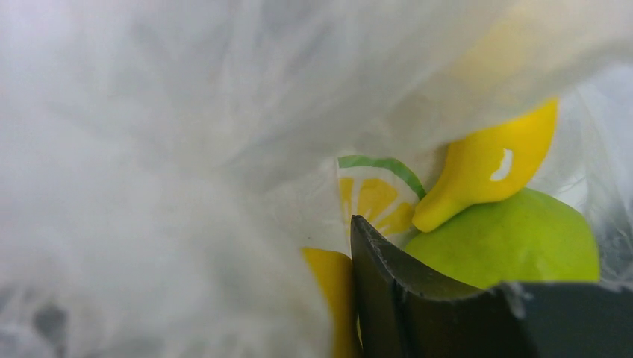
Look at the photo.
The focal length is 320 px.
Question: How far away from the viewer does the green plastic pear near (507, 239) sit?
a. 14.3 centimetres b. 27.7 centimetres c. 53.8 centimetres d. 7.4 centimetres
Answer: a. 14.3 centimetres

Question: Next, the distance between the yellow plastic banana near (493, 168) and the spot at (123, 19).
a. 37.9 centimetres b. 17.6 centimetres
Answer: b. 17.6 centimetres

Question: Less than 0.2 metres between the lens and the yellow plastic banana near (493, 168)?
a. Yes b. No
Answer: a. Yes

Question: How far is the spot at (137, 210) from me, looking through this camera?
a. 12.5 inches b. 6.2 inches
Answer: b. 6.2 inches

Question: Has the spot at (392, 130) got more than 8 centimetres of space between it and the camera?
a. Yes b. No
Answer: a. Yes

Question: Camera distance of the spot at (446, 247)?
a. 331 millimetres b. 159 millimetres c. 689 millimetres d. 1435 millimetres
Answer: b. 159 millimetres

